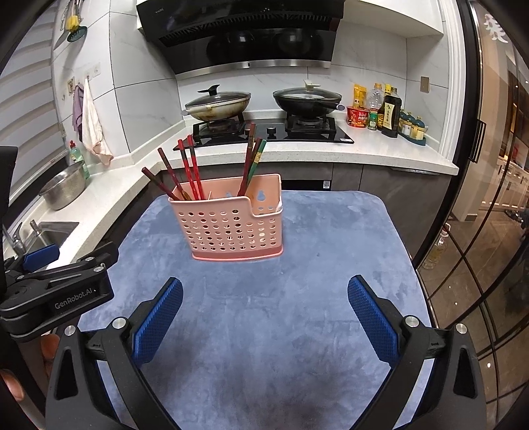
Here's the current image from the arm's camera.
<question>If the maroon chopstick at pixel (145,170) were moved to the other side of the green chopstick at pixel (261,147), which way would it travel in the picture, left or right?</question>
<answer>right</answer>
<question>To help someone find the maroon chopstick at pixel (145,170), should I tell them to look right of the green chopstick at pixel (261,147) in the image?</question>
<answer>no</answer>
